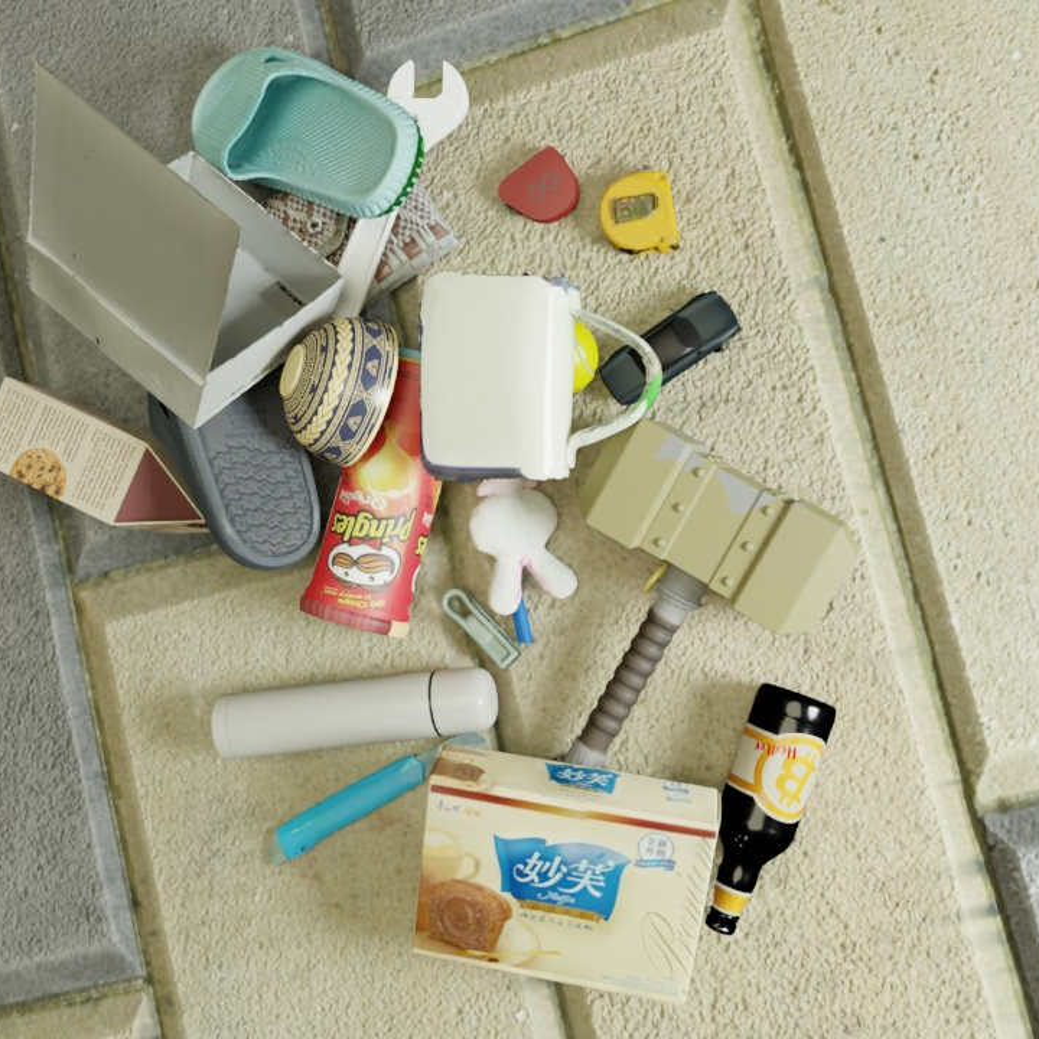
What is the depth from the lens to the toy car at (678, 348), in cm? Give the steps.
Edges: (608, 391), (731, 307)
True span parallel to the image plane: about 11.4 cm
Span in pixels = sqrt((731 - 608)^2 + (391 - 307)^2) = 149 px
Focal length: about 1320 px
Distance = focal length * true span / span in pixels = 1320 * 11.4 / 149 = 101.0 cm
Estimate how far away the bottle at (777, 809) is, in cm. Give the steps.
Edges: (802, 694), (718, 933)
True span parallel to the image plane: about 18.4 cm
Span in pixels = sqrt((802 - 718)^2 + (933 - 694)^2) = 253 px
Distance = focal length * true span / span in pixels = 1320 * 18.4 / 253 = 96.0 cm
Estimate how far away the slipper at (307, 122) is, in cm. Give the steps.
Edges: (197, 97), (419, 169)
True span parallel to the image plane: about 18.2 cm
Span in pixels = sqrt((419 - 197)^2 + (169 - 97)^2) = 233 px
Distance = focal length * true span / span in pixels = 1320 * 18.2 / 233 = 103.1 cm
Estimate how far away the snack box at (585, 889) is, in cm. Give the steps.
Edges: (422, 844), (709, 894)
True span parallel to the image plane: about 21.1 cm
Span in pixels = sqrt((709 - 422)^2 + (894 - 844)^2) = 291 px
Distance = focal length * true span / span in pixels = 1320 * 21.1 / 291 = 95.7 cm
